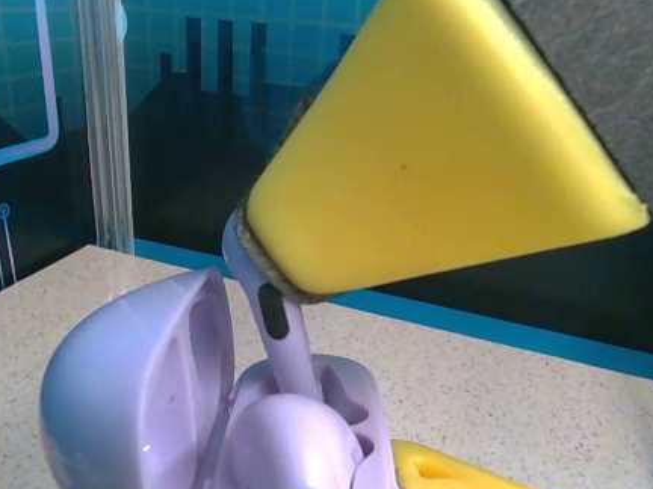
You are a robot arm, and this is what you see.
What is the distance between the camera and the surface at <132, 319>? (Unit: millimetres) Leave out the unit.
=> 69
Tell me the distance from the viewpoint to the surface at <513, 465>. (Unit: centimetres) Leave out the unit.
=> 47.2
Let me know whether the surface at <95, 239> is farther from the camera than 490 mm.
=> Yes
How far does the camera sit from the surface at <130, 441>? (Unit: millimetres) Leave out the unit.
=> 59
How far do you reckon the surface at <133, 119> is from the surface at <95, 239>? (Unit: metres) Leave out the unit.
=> 0.180
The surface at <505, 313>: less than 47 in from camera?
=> Yes
